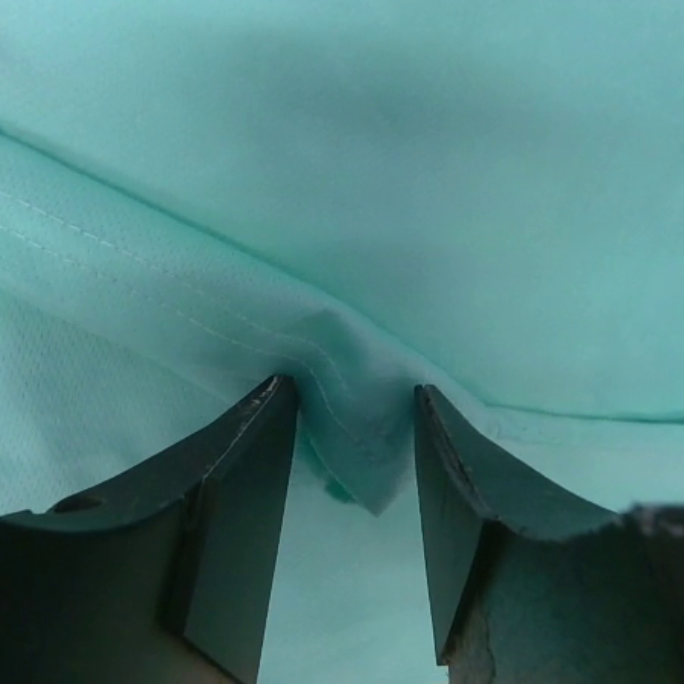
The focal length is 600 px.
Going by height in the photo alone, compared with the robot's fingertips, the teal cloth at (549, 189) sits higher.
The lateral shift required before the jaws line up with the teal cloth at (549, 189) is 5.0 cm right.
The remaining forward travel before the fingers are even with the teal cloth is 4.4 cm.
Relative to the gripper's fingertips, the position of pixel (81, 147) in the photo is higher.
